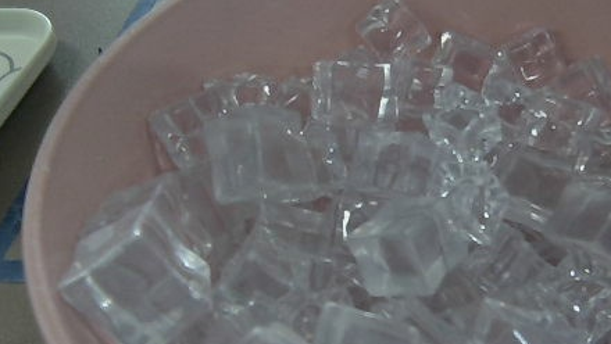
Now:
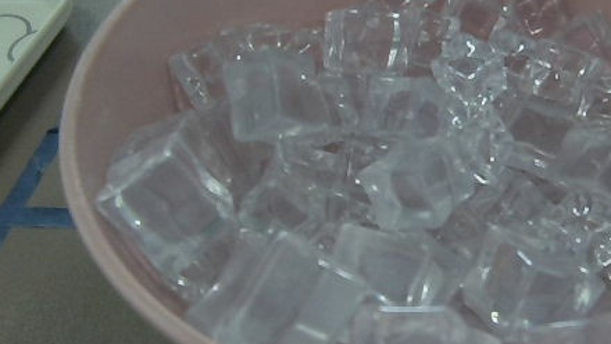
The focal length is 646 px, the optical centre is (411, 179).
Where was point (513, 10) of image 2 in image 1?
[507, 56]
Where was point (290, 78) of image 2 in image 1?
[275, 135]
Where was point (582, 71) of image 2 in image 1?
[580, 122]
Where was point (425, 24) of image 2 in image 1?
[417, 72]
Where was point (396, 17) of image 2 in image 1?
[386, 67]
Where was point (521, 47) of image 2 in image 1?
[516, 96]
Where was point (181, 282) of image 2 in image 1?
out of view
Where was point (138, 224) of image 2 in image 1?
[107, 304]
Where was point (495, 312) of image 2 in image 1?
out of view
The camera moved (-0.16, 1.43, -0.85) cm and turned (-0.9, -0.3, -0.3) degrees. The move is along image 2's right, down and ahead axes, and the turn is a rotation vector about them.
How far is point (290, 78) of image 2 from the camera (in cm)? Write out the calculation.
In image 1: (275, 135)
Lens distortion: small
With the camera's turn undone = (275, 135) rotated by (0.9, 0.3, 0.3) degrees = (279, 124)
Disparity in y = 124 - 78 = 46 px
Pixels from centre = 124 - 179 = -55 px
Depth = (focal length × move down - pixels from centre × move ahead) / disparity = (646 × 1.43 - (-55) × (-0.85)) / 46 = (923.78 - 46.75) / 46 = 877.03 / 46 = 19.1 cm
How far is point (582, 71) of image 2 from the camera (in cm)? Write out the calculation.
In image 1: (580, 122)
Lens distortion: small
With the camera's turn undone = (580, 122) rotated by (0.9, 0.3, 0.3) degrees = (584, 113)
Disparity in y = 113 - 71 = 42 px
Pixels from centre = 113 - 179 = -66 px
Depth = (focal length × move down - pixels from centre × move ahead) / disparity = (646 × 1.43 - (-66) × (-0.85)) / 42 = (923.78 - 56.1) / 42 = 867.68 / 42 = 20.7 cm
